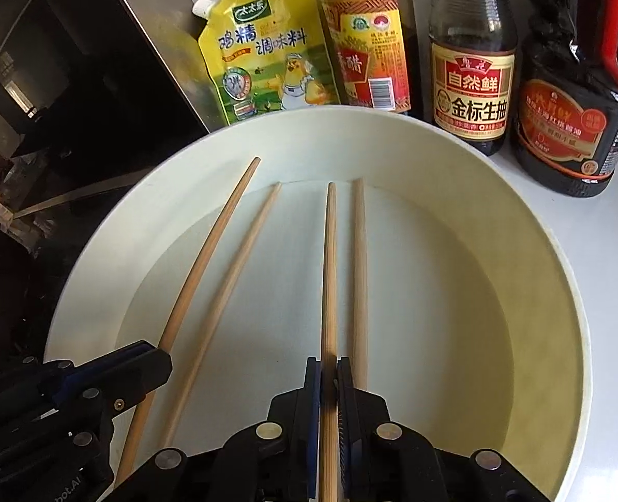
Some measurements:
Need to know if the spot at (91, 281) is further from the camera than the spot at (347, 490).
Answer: Yes.
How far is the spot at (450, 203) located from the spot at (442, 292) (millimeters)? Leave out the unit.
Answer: 48
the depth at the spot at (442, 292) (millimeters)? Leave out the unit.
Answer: 155
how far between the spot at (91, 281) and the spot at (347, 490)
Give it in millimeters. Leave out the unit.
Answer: 213
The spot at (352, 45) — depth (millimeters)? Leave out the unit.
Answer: 187
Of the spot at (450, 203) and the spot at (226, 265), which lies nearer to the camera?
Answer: spot at (450, 203)
